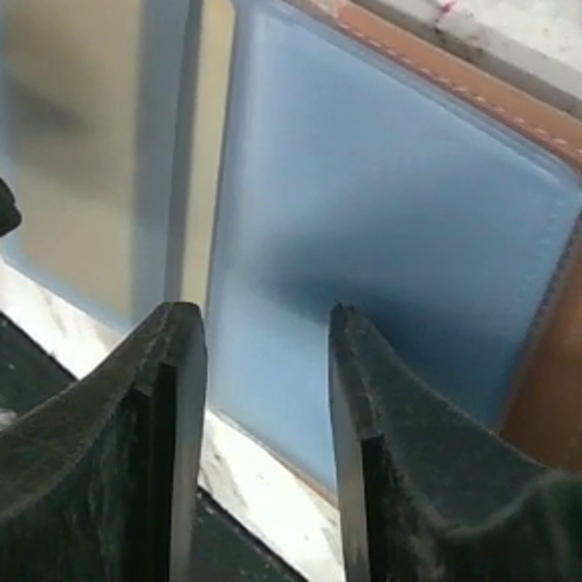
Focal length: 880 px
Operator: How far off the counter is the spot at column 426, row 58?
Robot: 0 centimeters
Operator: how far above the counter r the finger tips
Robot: 2 centimeters
